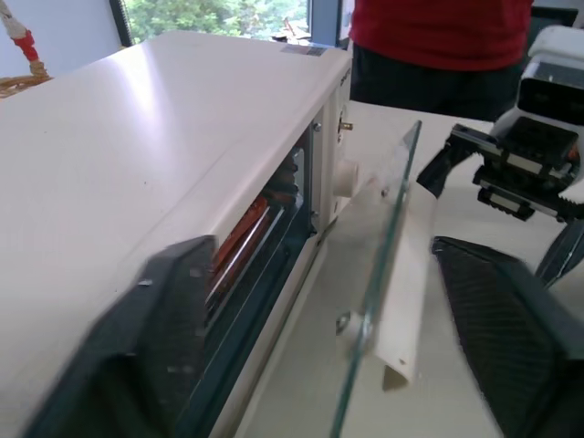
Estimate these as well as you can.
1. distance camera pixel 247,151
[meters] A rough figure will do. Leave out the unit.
0.19
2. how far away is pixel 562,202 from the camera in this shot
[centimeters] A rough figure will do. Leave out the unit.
22
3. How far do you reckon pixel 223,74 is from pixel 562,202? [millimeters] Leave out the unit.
246
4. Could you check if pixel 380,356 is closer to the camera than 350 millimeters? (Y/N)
Y
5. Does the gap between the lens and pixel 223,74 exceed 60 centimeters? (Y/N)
N
